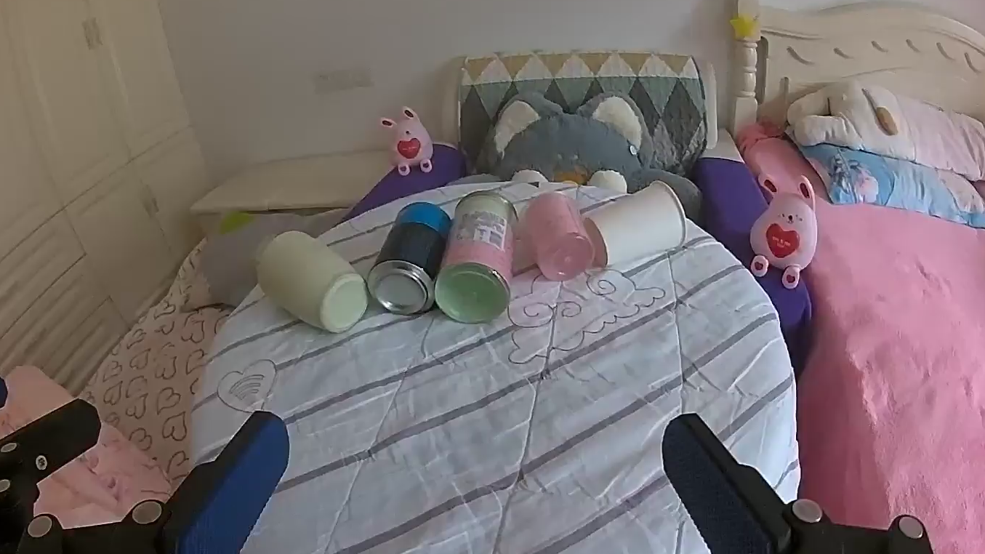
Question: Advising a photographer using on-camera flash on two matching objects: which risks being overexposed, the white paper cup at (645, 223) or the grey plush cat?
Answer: the white paper cup

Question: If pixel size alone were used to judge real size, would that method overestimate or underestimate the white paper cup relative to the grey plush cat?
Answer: overestimate

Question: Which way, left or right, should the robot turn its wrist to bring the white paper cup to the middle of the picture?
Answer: right

